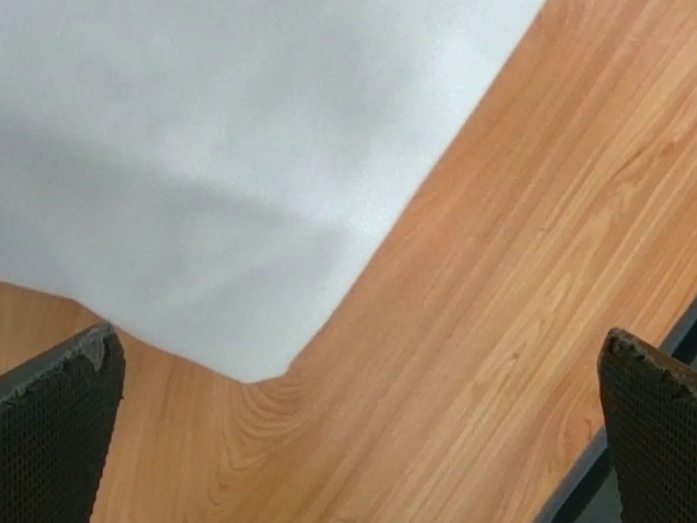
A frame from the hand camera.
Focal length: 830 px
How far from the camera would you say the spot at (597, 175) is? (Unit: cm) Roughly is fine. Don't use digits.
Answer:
Twenty-six centimetres.
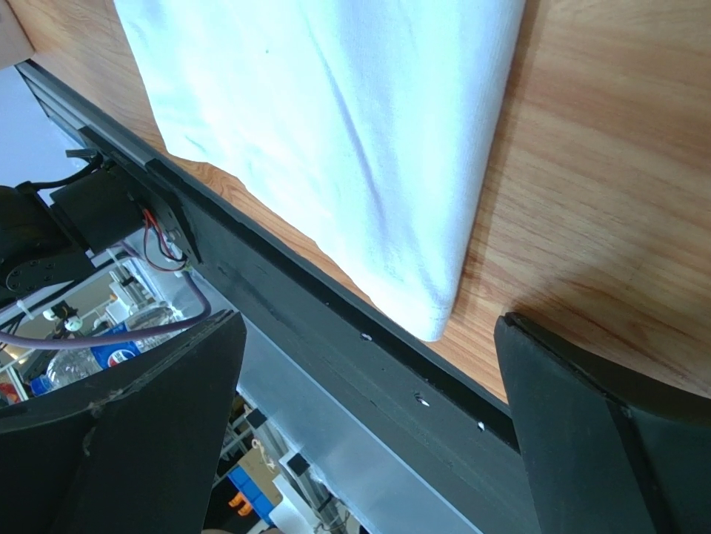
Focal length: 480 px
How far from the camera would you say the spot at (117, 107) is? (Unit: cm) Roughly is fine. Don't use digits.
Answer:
Thirty-five centimetres.
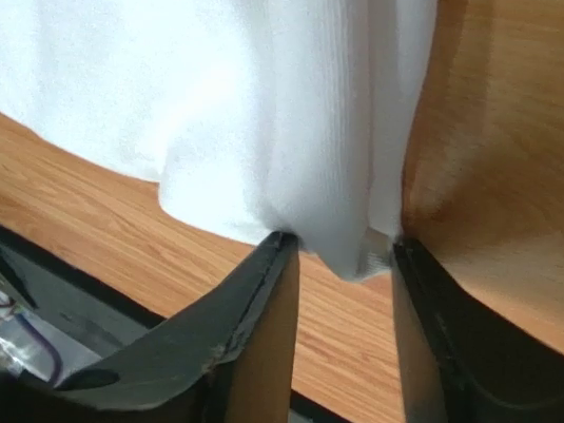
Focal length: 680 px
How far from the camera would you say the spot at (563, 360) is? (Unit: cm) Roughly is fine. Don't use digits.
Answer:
Eight centimetres.
